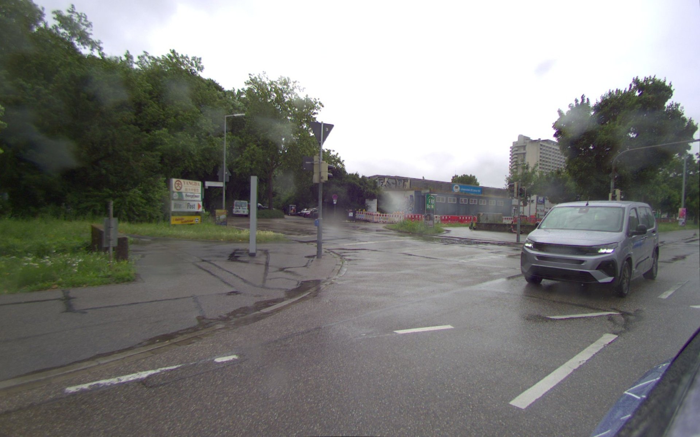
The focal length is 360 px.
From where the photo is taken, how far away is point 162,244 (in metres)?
13.3

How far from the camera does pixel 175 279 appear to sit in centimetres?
742

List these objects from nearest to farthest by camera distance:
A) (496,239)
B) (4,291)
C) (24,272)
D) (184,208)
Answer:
(4,291) < (24,272) < (184,208) < (496,239)

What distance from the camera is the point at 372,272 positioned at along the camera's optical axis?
945 cm

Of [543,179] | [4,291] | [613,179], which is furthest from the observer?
[543,179]

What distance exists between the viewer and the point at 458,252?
44.7 feet

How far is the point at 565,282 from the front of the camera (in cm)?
726

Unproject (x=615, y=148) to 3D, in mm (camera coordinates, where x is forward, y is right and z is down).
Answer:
(27078, 20213, -4731)

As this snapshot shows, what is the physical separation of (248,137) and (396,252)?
35.2 meters

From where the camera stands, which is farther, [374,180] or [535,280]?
[374,180]

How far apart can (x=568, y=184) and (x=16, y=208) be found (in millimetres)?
48823

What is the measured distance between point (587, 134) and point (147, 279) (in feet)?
102

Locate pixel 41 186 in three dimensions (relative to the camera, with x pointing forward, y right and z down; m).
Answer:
(20.71, -17.37, -1.50)

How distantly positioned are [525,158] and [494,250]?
2684 cm

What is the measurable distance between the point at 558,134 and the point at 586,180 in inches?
181

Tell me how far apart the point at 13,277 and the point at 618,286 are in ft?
35.9

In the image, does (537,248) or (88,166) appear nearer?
(537,248)

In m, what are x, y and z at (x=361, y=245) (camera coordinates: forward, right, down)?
(15.59, 0.71, 1.30)

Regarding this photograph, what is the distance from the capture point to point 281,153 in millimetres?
40784

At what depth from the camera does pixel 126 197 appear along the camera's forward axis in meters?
22.5

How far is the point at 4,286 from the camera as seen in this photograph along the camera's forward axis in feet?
20.2

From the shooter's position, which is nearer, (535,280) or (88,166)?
(535,280)

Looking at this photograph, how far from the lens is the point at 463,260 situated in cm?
1146
